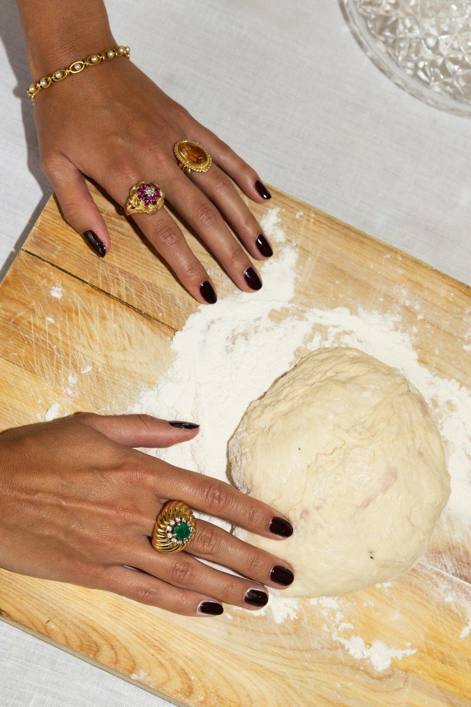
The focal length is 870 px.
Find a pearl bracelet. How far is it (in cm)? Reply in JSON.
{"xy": [77, 68], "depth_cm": 51.8}
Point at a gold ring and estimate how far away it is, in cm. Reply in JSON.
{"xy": [173, 527], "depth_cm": 45.4}
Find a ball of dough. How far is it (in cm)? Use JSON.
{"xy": [343, 471], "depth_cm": 47.5}
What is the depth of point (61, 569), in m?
0.462
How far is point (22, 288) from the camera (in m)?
0.518
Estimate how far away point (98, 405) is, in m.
0.511
